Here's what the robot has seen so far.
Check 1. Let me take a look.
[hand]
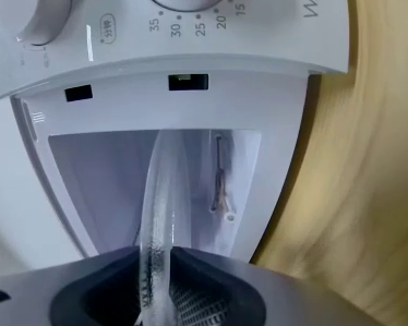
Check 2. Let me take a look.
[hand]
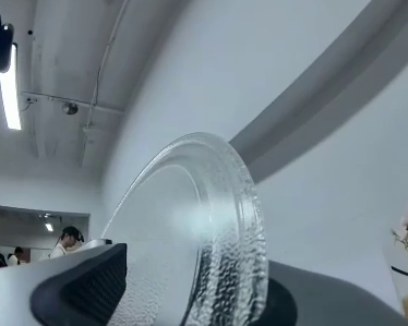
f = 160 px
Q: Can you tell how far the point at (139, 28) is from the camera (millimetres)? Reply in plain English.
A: Maybe 1379 mm.
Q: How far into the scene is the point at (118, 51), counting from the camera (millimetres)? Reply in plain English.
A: Looks like 1488 mm.
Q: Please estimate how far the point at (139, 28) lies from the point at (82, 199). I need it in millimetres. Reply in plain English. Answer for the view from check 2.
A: About 2921 mm apart.
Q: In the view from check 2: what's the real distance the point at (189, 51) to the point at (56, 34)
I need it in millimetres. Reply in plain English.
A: Looks like 1597 mm.
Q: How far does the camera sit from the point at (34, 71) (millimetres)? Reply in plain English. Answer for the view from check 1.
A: Around 55 mm.
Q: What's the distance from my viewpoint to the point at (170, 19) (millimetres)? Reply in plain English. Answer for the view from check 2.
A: 1399 mm or so.
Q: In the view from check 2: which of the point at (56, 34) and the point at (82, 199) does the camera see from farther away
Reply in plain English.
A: Farther: the point at (82, 199)
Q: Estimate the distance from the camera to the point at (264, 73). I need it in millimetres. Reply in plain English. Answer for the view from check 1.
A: Somewhere near 97 mm.
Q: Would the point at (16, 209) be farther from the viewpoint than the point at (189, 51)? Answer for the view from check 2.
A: yes
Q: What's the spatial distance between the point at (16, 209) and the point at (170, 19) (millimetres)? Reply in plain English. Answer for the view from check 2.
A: That's roughly 3663 mm.
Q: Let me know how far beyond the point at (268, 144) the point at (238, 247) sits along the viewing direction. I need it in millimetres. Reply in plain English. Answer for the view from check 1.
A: 59 mm farther.
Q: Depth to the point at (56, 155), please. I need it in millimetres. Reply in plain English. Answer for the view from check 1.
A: Its depth is about 114 mm.
